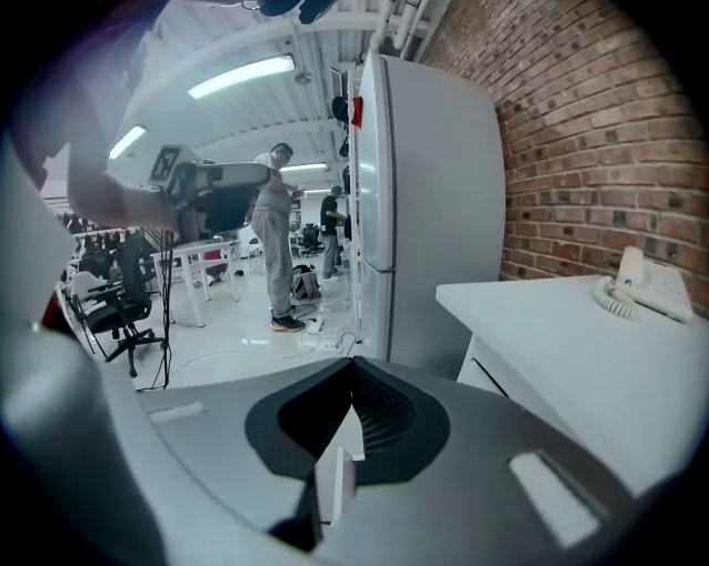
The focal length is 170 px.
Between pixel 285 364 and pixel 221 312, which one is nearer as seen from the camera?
pixel 285 364

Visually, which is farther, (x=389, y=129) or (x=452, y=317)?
(x=452, y=317)

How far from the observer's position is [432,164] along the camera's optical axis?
1.474 ft

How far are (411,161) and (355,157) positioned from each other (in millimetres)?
624

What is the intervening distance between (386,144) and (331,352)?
3.778ft

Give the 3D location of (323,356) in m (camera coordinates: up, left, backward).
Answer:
(-0.488, 0.202, -1.052)

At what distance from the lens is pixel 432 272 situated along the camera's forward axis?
557 millimetres

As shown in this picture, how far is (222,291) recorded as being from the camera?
2.381 meters

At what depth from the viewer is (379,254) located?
1.701 feet

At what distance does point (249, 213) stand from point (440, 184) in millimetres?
555

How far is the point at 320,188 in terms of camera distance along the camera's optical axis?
3.727 meters

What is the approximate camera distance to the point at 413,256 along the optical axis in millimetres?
536

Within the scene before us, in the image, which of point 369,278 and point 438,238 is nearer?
point 438,238

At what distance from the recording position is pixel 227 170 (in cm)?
16.8

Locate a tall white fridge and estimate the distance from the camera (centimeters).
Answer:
[427,210], 49.4 centimeters

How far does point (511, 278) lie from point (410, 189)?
1.940 ft

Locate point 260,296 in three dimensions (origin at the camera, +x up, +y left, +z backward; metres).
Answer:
(-0.195, 1.295, -2.146)

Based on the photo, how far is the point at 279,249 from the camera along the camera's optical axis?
4.022 feet
